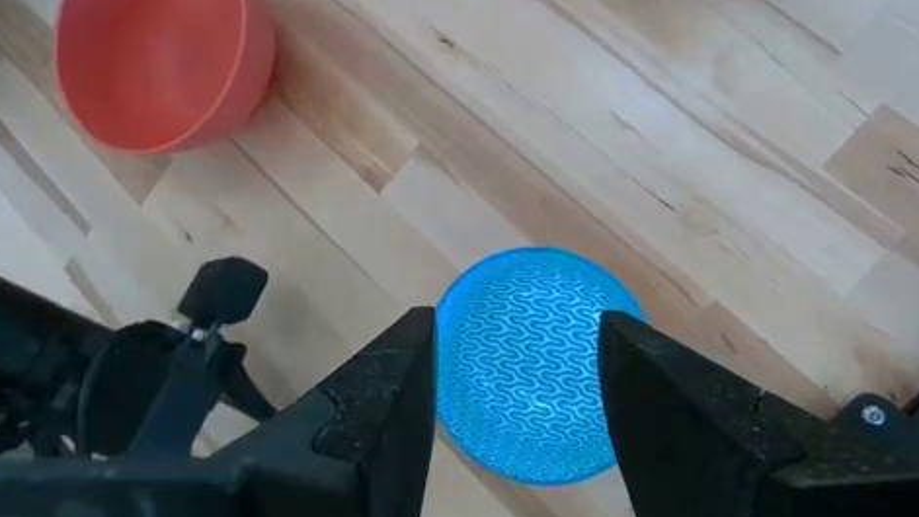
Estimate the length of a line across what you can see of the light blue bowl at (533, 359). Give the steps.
True size ≈ 12.3 cm
Opposite edges: (508, 478), (552, 248)
Apparent size = √((552 − 508)² + (478 − 248)²) = 234 px
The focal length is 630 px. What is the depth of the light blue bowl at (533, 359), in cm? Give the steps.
Distance from the camera = focal length × true size ÷ apparent size = 630 × 12.3 ÷ 234 = 33.1 cm
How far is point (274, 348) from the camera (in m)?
0.436
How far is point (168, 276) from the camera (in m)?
0.464
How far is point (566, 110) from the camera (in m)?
0.384
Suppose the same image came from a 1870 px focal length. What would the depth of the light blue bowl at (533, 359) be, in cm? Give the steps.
Distance from the camera = focal length × true size ÷ apparent size = 1870 × 12.3 ÷ 234 = 98.3 cm
